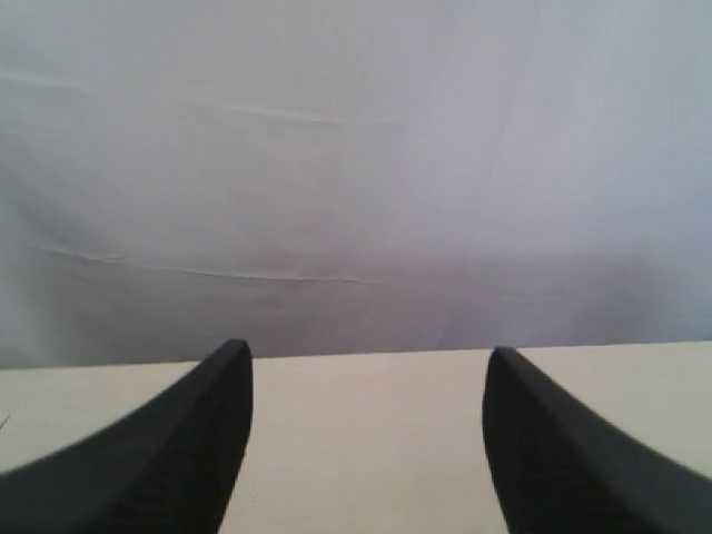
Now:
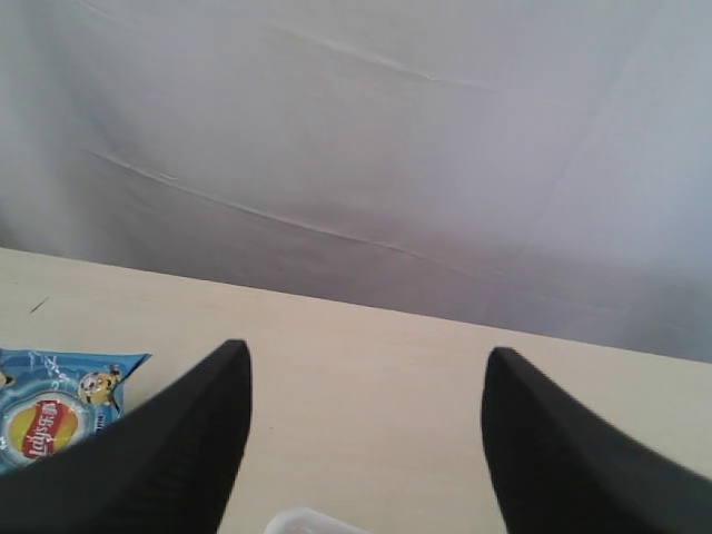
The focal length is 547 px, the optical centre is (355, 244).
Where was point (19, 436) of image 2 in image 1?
out of view
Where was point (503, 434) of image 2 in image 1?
on the gripper
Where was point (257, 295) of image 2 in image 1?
hidden
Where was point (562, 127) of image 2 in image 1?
[481, 145]
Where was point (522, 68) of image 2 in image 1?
[433, 99]
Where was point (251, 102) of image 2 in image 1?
[185, 173]
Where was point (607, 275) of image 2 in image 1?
[552, 270]
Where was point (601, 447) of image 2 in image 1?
on the gripper
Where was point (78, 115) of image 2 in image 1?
[13, 214]
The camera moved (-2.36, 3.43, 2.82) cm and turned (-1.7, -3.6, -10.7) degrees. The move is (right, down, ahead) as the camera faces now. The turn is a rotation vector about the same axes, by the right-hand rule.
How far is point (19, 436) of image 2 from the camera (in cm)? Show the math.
Match in image 1: out of view, so can't triangulate
Depth by eye ≈ 36.1 cm
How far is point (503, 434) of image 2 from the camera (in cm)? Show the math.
Match in image 1: it moves with the camera, so can't triangulate
Depth by eye ≈ 10.8 cm
